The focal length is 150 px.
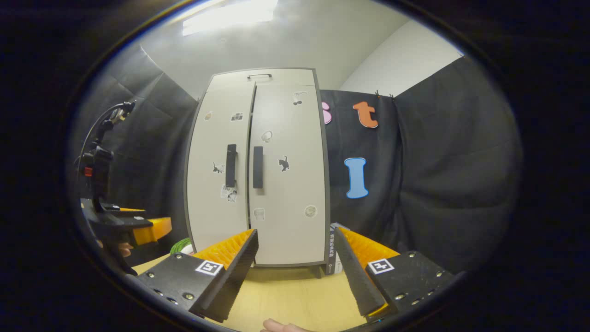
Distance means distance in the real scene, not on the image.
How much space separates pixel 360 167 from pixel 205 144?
937 millimetres

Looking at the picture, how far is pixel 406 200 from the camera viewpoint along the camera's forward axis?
0.89 meters

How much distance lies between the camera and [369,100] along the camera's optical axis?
1043mm

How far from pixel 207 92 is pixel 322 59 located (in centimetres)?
195.1

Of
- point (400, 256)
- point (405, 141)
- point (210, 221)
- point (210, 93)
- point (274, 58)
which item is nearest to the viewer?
point (400, 256)

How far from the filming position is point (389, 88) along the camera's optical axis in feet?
3.56

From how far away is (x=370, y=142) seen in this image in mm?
990

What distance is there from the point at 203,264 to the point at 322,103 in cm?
121.5

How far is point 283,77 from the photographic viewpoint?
1.824 feet

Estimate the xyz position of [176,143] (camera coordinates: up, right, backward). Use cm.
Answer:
(21.3, -85.8, -79.9)

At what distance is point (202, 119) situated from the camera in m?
0.48

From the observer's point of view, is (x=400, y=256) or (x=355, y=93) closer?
(x=400, y=256)

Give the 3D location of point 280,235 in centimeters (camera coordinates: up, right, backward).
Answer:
(-25.2, -5.3, -45.4)

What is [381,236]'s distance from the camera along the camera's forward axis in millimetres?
945

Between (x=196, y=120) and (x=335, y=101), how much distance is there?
1.01 metres

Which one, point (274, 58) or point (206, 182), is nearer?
point (206, 182)

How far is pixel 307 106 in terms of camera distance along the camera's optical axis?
538mm
